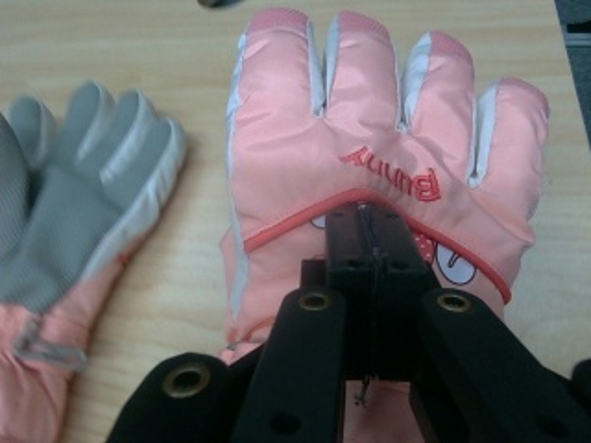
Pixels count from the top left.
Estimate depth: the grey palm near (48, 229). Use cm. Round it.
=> 20 centimeters
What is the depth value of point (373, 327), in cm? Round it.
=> 8 centimeters
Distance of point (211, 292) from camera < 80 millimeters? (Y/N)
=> N
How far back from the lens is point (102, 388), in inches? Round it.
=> 8 inches
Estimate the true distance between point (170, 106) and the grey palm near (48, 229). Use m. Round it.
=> 0.12 meters
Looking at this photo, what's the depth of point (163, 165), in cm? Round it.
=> 23 centimeters
